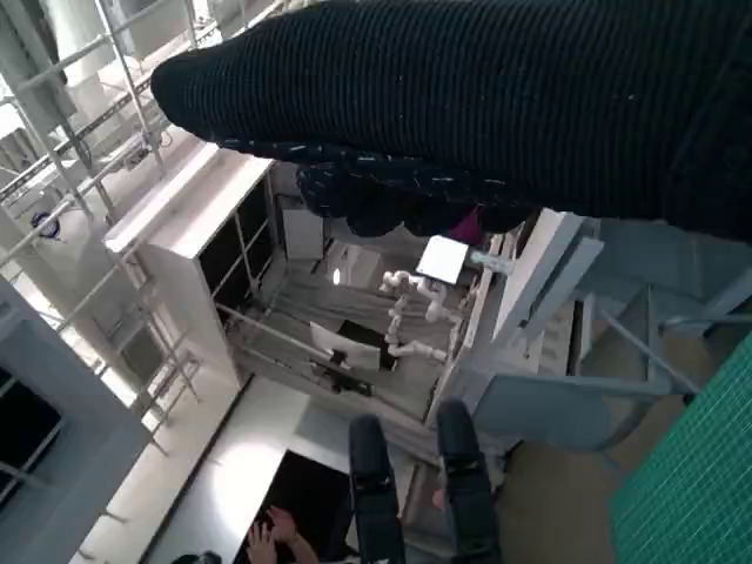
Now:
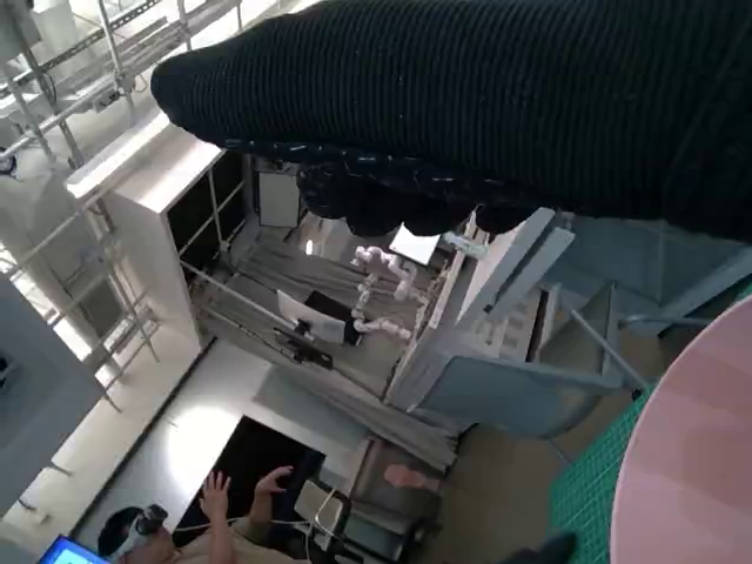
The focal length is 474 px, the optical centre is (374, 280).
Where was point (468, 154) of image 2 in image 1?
on the gripper
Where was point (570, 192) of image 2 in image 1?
on the gripper
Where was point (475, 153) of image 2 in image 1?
on the gripper
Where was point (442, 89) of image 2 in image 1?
moved
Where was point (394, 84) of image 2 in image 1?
moved
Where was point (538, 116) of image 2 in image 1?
on the gripper
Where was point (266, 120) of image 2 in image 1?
on the gripper
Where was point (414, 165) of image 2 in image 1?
on the gripper
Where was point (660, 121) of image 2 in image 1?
on the gripper
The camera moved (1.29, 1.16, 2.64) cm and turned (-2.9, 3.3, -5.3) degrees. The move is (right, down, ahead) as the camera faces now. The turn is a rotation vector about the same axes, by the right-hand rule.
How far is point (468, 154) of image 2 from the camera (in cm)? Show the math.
Match in image 1: it moves with the camera, so can't triangulate
Estimated depth ~ 7.6 cm
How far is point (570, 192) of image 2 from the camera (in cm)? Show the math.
Match in image 1: it moves with the camera, so can't triangulate
Estimated depth ~ 7.2 cm
